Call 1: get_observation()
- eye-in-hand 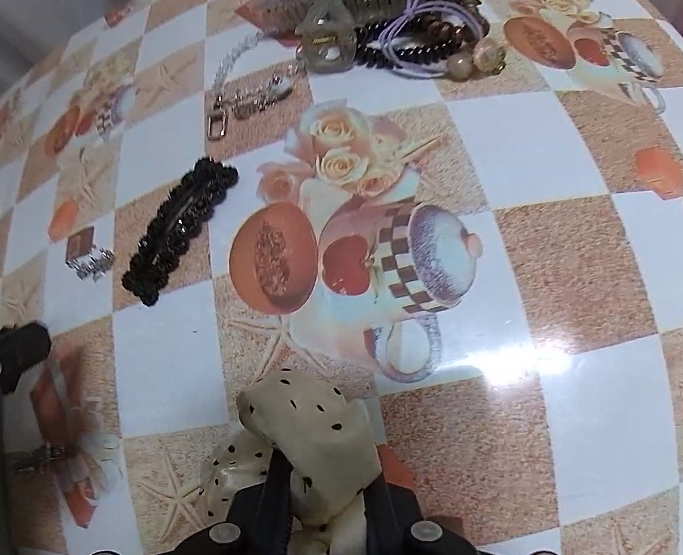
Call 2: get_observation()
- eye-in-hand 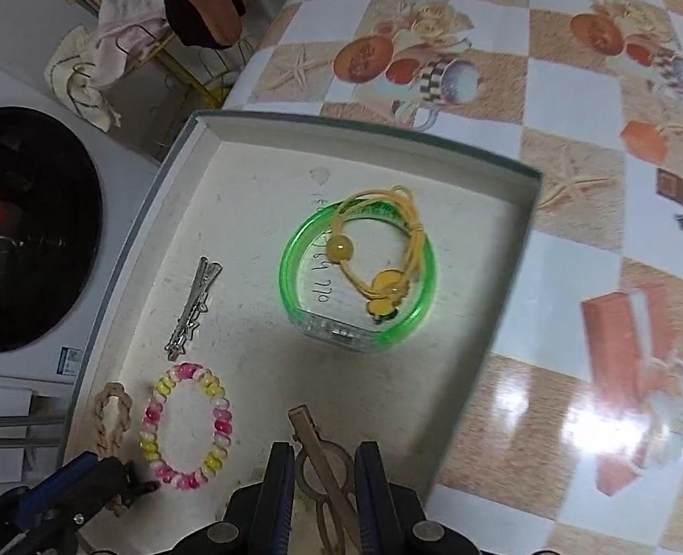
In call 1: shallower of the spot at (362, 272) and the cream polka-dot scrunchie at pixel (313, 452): cream polka-dot scrunchie at pixel (313, 452)
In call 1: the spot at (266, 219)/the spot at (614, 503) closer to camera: spot at (614, 503)
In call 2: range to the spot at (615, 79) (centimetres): 19.9
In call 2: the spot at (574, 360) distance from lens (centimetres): 16.5
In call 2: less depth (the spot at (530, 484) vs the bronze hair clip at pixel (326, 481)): bronze hair clip at pixel (326, 481)
